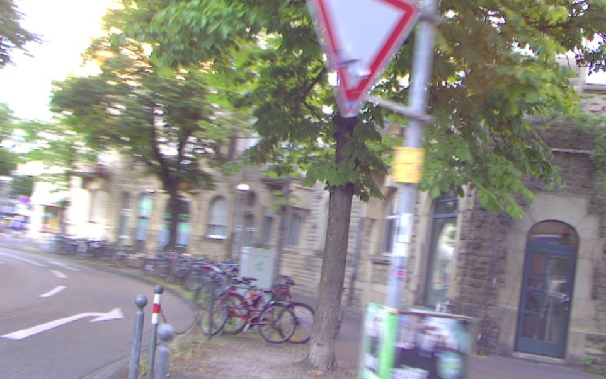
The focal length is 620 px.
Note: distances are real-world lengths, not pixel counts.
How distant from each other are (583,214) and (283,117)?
7.13 m

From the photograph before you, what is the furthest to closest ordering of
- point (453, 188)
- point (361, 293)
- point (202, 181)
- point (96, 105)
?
1. point (202, 181)
2. point (96, 105)
3. point (361, 293)
4. point (453, 188)

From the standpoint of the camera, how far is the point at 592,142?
11.8m

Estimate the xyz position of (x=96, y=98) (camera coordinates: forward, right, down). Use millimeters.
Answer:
(24302, -7723, -3209)

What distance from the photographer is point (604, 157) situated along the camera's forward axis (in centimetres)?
1153

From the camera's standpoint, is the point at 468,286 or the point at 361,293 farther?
the point at 361,293

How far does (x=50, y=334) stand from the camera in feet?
28.8

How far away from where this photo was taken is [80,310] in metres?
11.9

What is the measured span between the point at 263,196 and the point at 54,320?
639 inches

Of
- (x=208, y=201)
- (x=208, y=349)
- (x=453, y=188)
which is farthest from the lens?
(x=208, y=201)

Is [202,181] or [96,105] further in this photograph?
[202,181]

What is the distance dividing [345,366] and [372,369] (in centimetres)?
44

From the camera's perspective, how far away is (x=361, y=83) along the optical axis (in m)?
3.37

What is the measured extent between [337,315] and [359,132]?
2.19 m

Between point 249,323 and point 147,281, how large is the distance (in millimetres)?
12946

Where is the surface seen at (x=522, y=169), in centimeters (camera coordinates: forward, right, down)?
(725, 259, -23)

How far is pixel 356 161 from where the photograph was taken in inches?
306

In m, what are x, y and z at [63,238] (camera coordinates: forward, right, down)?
(32.44, -12.20, 2.46)

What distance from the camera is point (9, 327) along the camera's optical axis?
29.0ft

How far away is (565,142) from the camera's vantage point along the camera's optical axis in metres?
12.1

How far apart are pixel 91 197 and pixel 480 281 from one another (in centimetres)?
3127

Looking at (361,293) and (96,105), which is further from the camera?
(96,105)

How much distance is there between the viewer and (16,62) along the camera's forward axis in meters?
16.3
